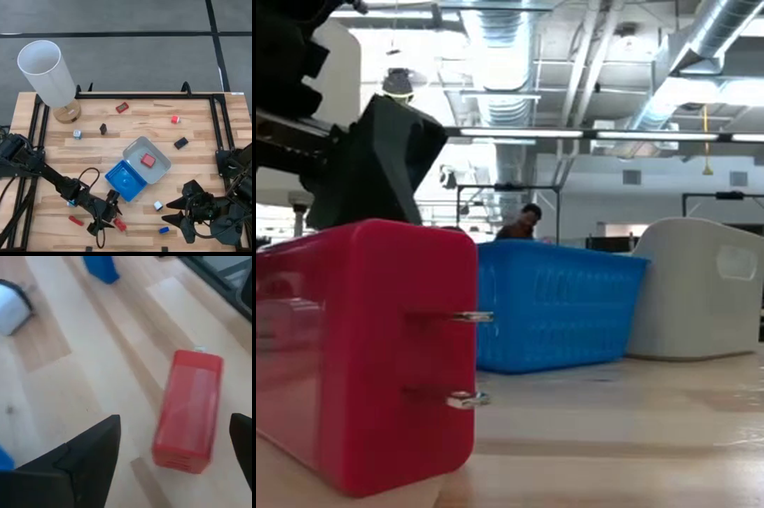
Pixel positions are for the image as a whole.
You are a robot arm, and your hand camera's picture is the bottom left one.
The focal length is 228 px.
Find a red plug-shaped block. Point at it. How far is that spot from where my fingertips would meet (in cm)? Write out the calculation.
Where the fingertips would meet: pixel (178, 423), depth ≈ 11.0 cm
Red plug-shaped block: pixel (188, 411), depth ≈ 10.6 cm
Forward = object depth − fingertip depth = 10.6 − 11.0 = -0.4 cm
Right of the fingertips ≈ 0.4 cm
Down from the fingertips ≈ -0.6 cm
Total distance = √(forward² + right² + down²) = √((-0.4)² + 0.4² + (-0.6)²) = 0.8 cm
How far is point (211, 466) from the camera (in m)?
0.138
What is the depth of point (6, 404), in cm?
16.3
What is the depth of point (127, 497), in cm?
13.0
